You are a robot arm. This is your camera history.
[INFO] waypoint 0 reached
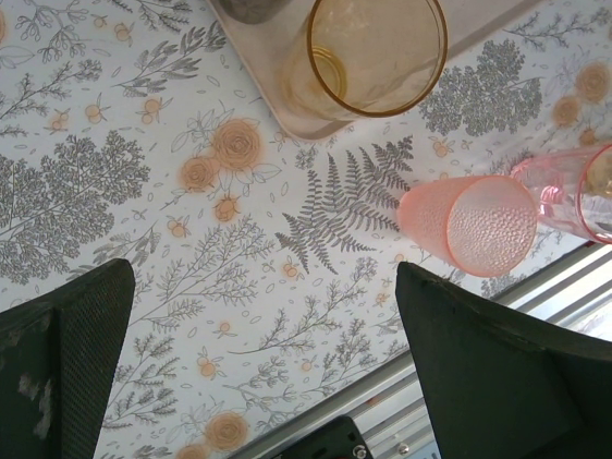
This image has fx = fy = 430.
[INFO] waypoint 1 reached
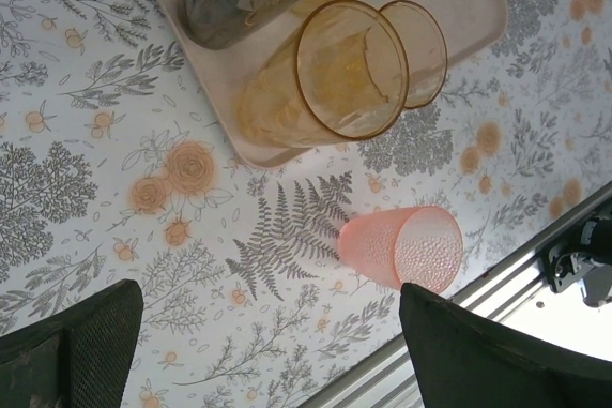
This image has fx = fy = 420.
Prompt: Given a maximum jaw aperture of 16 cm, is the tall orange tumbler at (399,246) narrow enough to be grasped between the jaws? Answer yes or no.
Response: Yes

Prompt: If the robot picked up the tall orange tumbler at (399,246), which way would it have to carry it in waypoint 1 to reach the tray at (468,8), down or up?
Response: Up

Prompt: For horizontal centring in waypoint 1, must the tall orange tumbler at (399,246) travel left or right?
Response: Left

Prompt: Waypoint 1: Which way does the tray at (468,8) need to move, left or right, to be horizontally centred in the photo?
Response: Left

